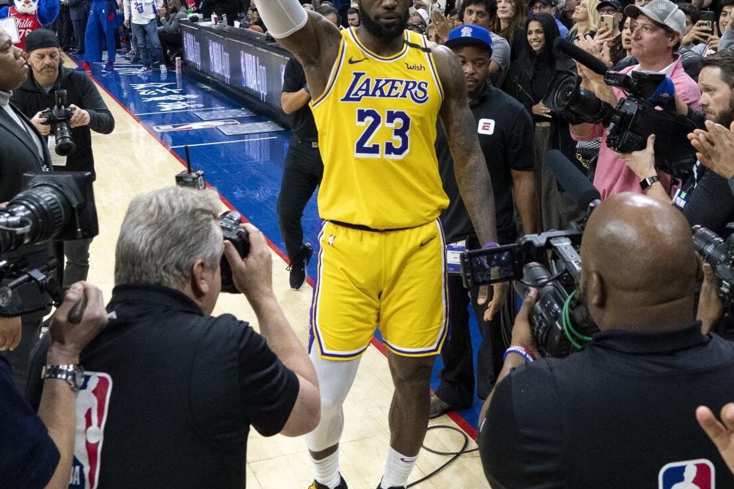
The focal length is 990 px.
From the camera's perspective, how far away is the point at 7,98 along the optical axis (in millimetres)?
4377

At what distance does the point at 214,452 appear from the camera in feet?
7.48

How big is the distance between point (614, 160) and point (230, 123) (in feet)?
29.0

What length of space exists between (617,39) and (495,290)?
9.75 feet

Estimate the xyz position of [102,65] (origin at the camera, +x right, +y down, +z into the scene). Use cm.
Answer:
(-489, -333, 1835)

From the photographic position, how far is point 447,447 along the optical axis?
471cm

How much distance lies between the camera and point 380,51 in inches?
149

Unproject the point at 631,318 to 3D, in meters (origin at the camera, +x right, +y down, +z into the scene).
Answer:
(0.52, 0.14, 1.92)

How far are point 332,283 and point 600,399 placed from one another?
6.62ft

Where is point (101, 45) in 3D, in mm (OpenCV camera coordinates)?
(-5396, -4061, 20172)

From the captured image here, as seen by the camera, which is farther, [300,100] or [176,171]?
[176,171]

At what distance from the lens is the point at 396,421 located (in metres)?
3.91

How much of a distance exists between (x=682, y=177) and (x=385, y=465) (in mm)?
1698

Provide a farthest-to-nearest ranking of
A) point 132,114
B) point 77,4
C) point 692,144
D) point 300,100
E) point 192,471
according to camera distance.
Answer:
point 77,4
point 132,114
point 300,100
point 692,144
point 192,471

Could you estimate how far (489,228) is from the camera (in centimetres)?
393

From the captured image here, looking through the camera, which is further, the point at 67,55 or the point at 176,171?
the point at 67,55

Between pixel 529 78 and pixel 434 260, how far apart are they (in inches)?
105

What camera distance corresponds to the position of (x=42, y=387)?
221 centimetres

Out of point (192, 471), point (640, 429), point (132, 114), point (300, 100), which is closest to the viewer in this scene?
point (640, 429)

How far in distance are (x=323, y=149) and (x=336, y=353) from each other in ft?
2.59

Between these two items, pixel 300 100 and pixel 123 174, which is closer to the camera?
pixel 300 100

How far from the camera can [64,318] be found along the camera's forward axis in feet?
7.09

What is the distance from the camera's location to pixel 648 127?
351cm
